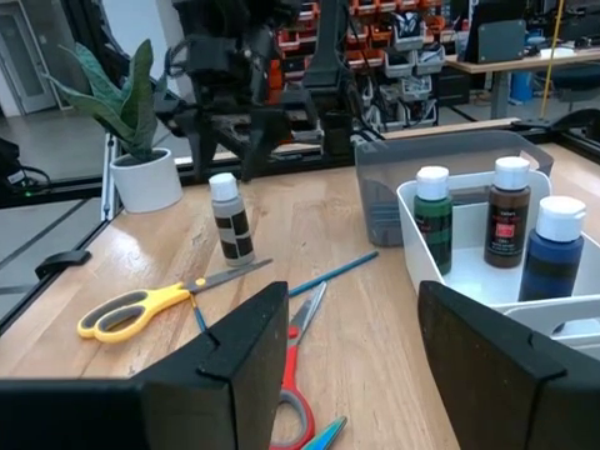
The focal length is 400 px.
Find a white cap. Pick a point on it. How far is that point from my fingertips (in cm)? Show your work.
Where the fingertips would meet: pixel (348, 295), depth ≈ 10.9 cm
White cap: pixel (563, 210), depth ≈ 26.5 cm
Forward = object depth - fingertip depth = 26.5 - 10.9 = 15.6 cm
Right of the fingertips ≈ 15.8 cm
Down from the fingertips ≈ -2.9 cm
Distance = sqrt(forward^2 + right^2 + down^2) = sqrt(15.6^2 + 15.8^2 + (-2.9)^2) = 22.4 cm
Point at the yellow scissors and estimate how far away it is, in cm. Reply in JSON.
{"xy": [118, 319], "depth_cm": 38.1}
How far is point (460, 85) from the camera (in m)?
3.238
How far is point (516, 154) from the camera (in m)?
0.478
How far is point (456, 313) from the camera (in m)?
0.083
